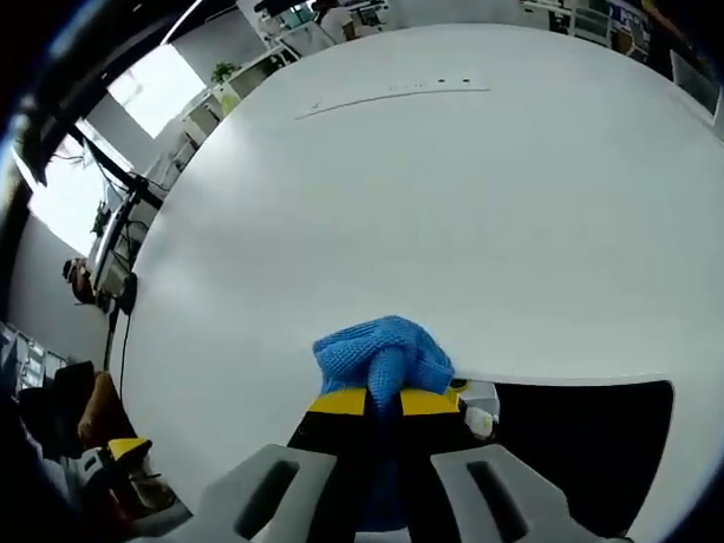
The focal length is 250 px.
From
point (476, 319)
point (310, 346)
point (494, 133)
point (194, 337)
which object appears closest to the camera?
point (476, 319)

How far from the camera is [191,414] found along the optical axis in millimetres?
181

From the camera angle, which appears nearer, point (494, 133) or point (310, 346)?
point (310, 346)

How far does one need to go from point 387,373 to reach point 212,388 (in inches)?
7.40

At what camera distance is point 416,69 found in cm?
31.0

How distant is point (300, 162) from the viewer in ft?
0.90

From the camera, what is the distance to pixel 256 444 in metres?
0.15

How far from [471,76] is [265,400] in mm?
463

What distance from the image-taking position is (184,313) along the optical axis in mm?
244

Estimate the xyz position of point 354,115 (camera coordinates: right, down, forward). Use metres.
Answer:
(-0.011, -0.210, 0.286)

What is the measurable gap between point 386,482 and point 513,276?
13.5 cm

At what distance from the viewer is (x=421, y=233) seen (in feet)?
0.57

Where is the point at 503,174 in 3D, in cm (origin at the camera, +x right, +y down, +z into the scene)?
(11.6, -8.1, 17.0)

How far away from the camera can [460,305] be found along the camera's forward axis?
5.63 inches

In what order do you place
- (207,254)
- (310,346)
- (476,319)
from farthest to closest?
(207,254), (310,346), (476,319)

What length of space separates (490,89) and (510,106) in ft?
0.18

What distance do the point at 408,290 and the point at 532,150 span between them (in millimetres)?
177

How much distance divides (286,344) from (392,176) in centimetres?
16.6

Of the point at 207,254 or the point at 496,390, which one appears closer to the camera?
the point at 496,390

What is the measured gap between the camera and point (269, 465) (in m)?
0.05

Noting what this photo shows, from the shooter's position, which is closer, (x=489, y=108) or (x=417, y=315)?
(x=417, y=315)

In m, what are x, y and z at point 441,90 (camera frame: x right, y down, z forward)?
(0.103, -0.243, 0.254)

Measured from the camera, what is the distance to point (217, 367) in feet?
0.63
